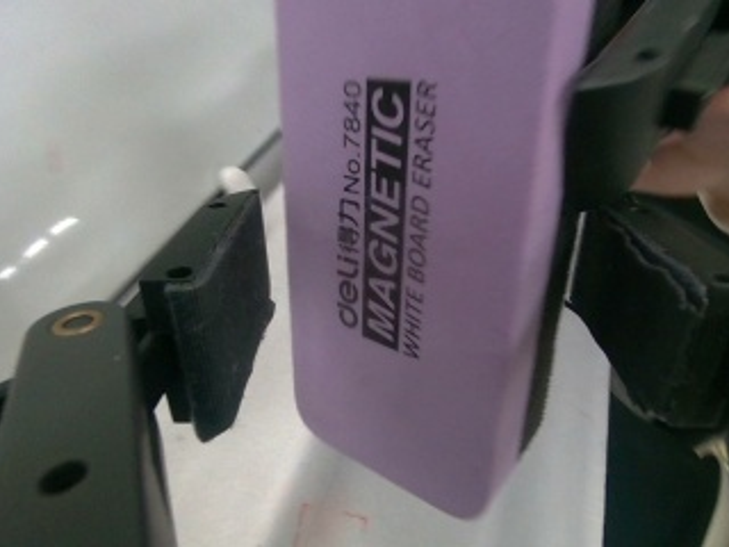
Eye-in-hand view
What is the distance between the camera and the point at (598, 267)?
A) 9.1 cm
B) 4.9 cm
A
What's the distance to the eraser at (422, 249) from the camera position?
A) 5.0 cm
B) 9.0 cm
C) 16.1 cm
B
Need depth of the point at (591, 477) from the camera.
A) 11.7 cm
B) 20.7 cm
B
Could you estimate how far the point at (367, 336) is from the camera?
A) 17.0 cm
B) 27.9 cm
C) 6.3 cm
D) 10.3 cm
D
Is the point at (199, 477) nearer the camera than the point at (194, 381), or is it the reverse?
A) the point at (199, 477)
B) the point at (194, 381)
B
